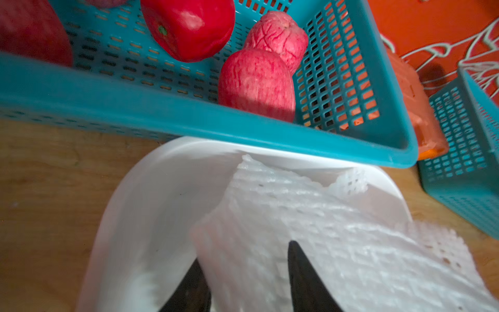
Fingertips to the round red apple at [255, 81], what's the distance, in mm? 106
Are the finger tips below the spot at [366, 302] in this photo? no
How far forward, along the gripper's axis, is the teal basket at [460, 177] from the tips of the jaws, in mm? 173
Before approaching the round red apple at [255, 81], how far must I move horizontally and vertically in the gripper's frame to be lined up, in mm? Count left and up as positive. [-2, 72]
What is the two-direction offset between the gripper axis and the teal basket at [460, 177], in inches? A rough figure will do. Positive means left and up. [-13, -3]
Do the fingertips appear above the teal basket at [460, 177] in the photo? no
